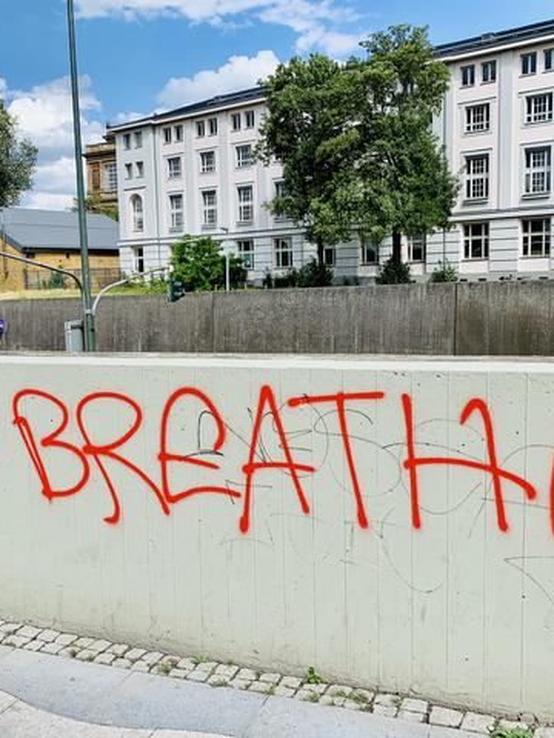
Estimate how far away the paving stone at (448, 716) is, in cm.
346.5
